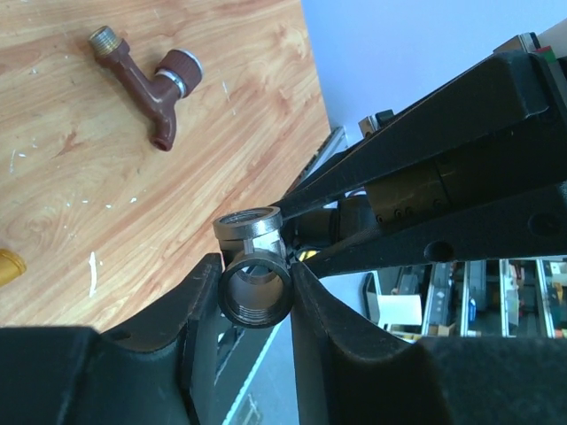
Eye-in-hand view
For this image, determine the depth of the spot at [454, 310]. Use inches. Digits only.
184.1

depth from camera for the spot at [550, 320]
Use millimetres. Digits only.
4198

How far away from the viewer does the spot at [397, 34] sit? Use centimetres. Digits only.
68.5

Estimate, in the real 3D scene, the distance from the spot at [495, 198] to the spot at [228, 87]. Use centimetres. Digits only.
37.9

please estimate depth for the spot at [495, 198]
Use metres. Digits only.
0.128

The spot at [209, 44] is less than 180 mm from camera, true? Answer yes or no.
no

